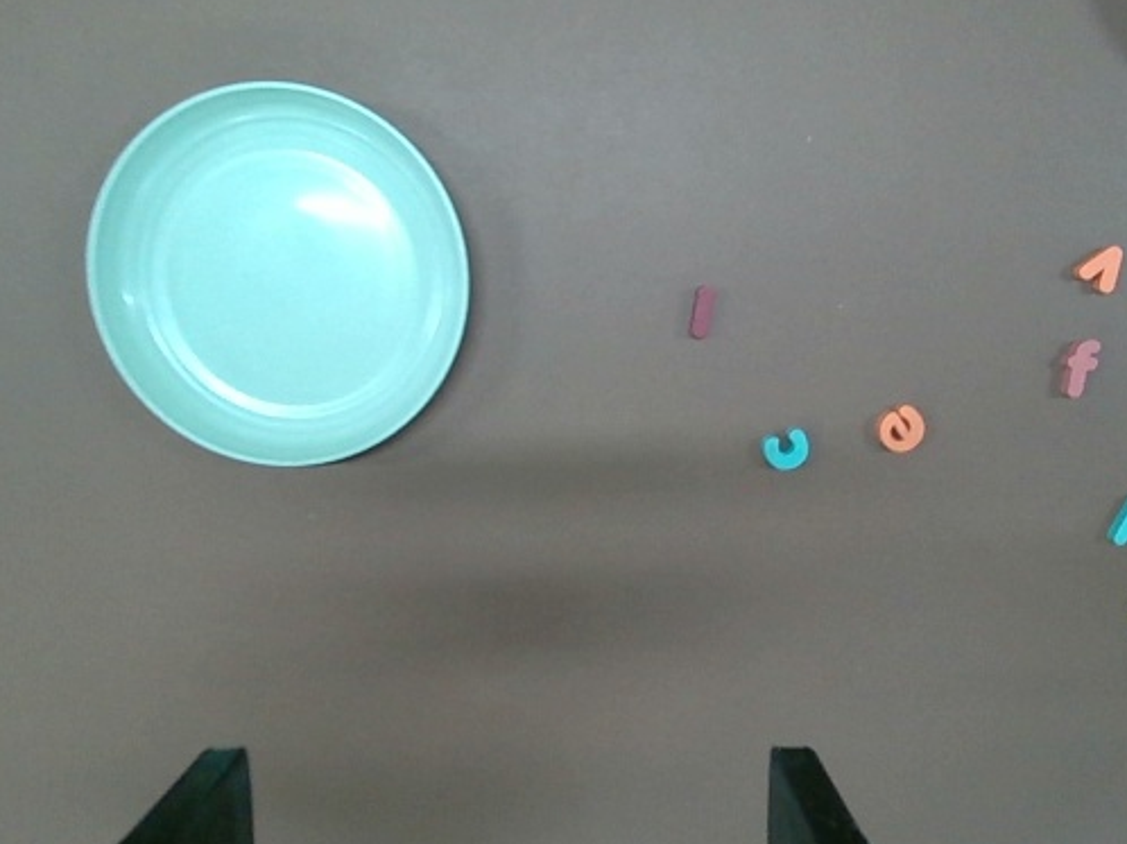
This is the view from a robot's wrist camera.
(1) Quick one: depth of the plate at (281,279)?
Solution: About 0.474 m
(2) how wide the plate at (281,279) is?
Solution: About 0.197 m
